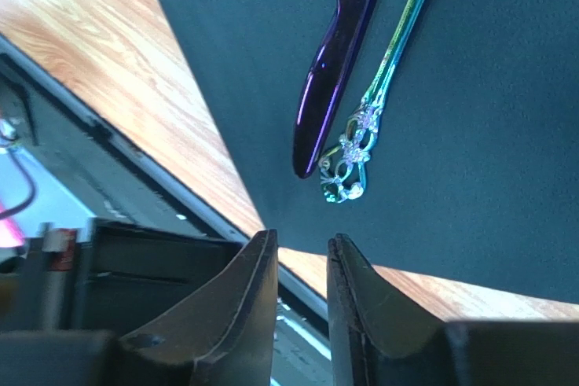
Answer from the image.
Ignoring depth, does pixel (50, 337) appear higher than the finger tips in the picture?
No
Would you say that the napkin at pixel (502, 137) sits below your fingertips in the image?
No
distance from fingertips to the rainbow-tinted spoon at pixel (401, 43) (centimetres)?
8.0 cm
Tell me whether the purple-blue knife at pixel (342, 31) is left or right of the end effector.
Right
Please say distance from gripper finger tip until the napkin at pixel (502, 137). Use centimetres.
8.2 cm
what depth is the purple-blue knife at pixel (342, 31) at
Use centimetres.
19.2 cm
